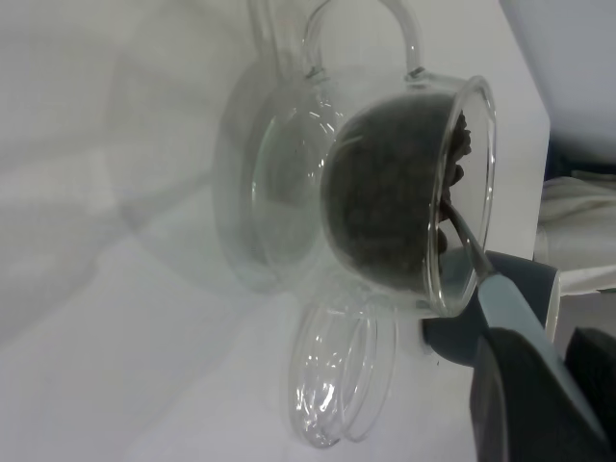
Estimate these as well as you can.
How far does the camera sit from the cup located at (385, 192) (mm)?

205

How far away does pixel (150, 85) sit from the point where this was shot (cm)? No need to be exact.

19

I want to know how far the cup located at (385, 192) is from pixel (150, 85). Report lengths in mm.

85

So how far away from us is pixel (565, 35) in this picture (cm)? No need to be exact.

67

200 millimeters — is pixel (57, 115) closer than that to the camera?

yep

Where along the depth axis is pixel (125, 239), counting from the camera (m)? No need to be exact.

0.19

